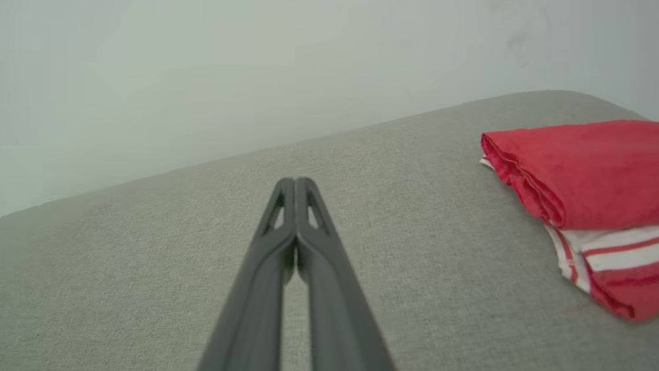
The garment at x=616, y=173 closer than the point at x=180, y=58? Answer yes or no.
yes
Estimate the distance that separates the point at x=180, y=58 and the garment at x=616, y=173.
0.656 m
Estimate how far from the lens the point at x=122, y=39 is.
0.569 m
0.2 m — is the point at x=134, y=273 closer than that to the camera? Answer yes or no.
no
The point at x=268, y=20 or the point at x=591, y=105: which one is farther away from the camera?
the point at x=268, y=20
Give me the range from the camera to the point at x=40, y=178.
0.738 m
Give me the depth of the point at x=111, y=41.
0.571 m
